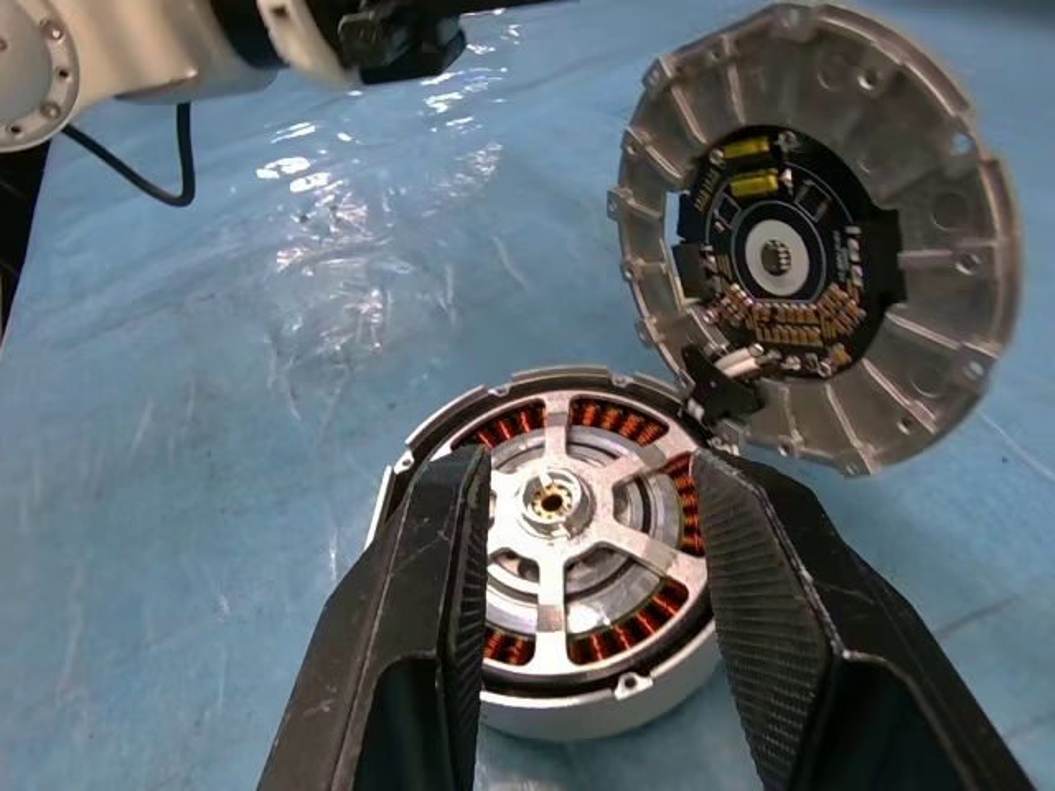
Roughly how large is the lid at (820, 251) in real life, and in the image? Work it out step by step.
True size ≈ 8.7 cm
Endpoints: (718, 32), (915, 452)
Size in pixels = √((915 − 718)² + (452 − 32)²) = 464 px
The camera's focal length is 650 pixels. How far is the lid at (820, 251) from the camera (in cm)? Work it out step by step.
Distance from the camera = focal length × true size ÷ size in pixels = 650 × 8.7 ÷ 464 = 12.2 cm
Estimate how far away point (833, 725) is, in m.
0.06
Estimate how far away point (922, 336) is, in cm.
11.6
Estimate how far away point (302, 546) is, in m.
0.20
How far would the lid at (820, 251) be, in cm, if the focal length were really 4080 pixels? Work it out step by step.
Distance from the camera = focal length × true size ÷ size in pixels = 4080 × 8.7 ÷ 464 = 76.5 cm
